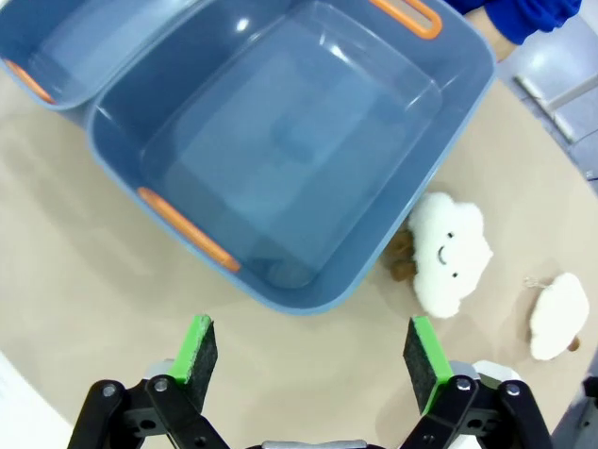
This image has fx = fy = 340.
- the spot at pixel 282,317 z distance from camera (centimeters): 27.6
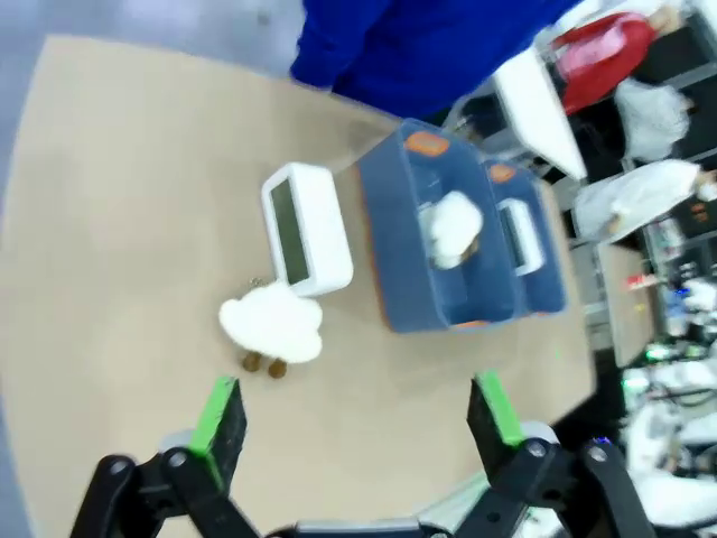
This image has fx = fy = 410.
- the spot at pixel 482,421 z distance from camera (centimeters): 12.4
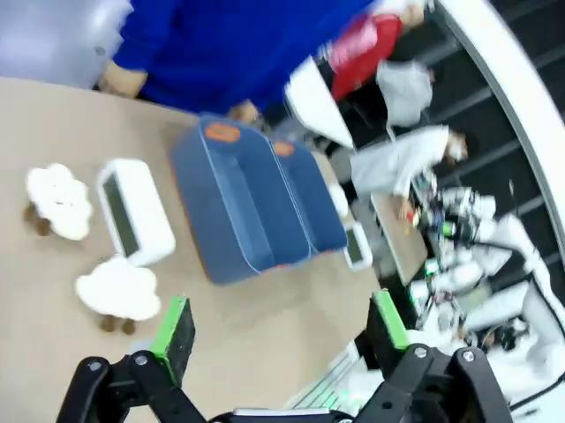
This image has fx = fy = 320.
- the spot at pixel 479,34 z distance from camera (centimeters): 326.2
